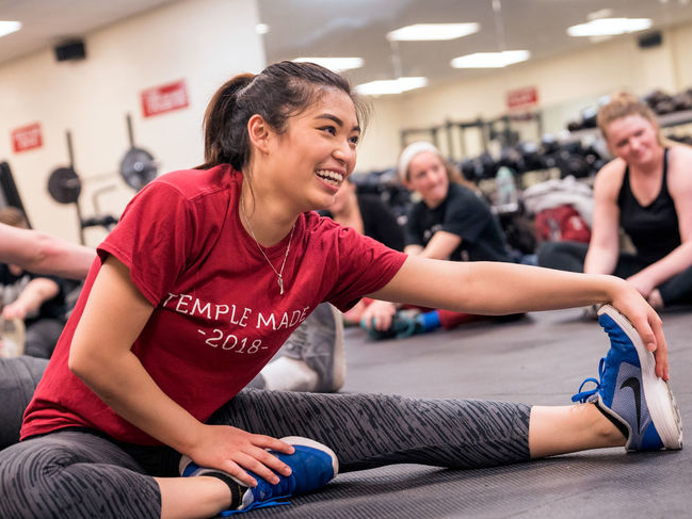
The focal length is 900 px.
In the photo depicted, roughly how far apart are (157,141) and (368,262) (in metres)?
7.25

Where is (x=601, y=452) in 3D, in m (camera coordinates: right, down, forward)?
(0.49, 0.37, 1.72)

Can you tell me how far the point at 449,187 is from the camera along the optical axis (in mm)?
4563

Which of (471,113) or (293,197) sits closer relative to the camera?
(293,197)

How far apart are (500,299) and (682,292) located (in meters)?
2.41

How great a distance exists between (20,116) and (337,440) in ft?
29.9

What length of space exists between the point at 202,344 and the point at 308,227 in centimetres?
32

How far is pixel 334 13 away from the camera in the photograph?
7.78 meters

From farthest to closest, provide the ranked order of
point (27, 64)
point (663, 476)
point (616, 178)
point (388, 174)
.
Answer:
1. point (27, 64)
2. point (388, 174)
3. point (616, 178)
4. point (663, 476)

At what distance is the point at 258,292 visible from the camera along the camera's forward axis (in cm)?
156

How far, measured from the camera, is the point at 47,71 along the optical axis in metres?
9.41

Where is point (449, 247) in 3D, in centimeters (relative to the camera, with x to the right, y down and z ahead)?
(50, -6, 439)

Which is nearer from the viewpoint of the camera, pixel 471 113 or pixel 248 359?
pixel 248 359

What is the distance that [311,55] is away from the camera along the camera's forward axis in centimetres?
783

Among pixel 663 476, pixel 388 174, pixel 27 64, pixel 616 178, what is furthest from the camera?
pixel 27 64

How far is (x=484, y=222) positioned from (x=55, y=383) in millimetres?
3121

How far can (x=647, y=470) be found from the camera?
4.98ft

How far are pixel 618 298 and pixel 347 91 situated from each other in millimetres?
606

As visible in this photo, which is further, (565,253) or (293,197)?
(565,253)

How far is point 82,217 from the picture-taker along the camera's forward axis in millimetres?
9181

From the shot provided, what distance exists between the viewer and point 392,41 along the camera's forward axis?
796 cm

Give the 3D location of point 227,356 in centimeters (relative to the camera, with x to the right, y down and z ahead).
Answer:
(-21, 17, 158)

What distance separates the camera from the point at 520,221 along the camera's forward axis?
252 inches
